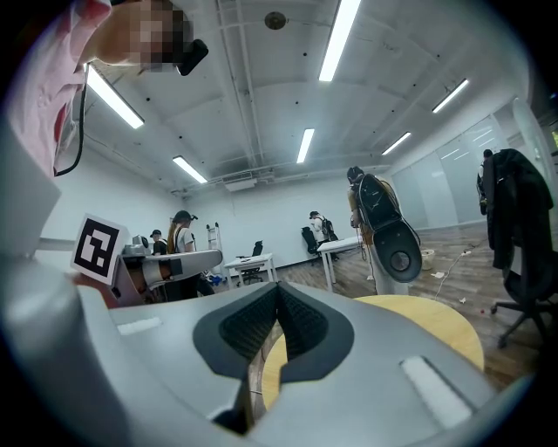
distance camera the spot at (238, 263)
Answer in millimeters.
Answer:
2127 millimeters
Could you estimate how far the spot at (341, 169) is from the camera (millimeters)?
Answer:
3876 millimeters
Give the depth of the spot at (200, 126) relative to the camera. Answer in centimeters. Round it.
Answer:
201 centimeters
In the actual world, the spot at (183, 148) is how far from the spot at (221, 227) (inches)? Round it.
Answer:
98 inches
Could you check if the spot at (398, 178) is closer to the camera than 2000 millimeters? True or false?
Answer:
false
